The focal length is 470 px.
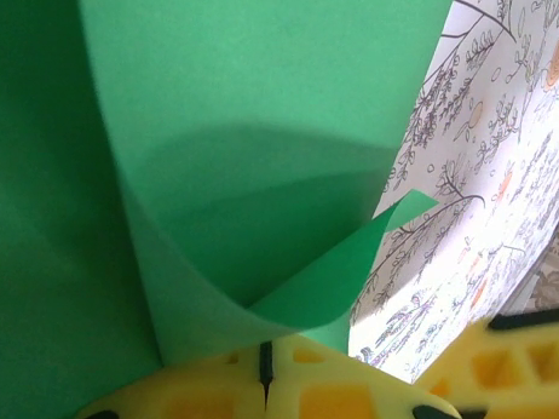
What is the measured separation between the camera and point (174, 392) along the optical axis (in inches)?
2.76

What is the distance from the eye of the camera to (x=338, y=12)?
72 mm

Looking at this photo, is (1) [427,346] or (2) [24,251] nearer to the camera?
(2) [24,251]

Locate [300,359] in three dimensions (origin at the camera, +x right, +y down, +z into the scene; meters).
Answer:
(0.003, 0.025, 0.080)

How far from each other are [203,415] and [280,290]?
0.031 m

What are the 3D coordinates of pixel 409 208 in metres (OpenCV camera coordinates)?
(0.034, 0.000, 0.125)

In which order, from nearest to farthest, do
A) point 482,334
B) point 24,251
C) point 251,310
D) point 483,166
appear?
point 24,251, point 251,310, point 482,334, point 483,166

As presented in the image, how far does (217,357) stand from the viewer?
0.263 feet

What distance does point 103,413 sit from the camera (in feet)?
0.208

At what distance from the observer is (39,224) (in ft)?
0.159

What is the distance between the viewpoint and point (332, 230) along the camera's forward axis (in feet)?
0.337

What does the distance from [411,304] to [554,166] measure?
8.72 inches

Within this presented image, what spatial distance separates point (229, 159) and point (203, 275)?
1.9 centimetres

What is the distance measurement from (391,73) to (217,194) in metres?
0.047

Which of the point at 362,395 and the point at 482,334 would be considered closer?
the point at 362,395

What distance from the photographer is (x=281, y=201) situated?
0.083 metres

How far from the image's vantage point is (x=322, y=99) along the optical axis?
79 mm

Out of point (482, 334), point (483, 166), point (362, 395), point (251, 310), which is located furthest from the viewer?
point (483, 166)

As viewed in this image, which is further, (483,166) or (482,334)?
(483,166)

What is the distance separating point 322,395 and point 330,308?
2.2cm

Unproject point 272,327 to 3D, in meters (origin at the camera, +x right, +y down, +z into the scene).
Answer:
(-0.001, 0.021, 0.085)

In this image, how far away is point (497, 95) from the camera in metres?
0.157
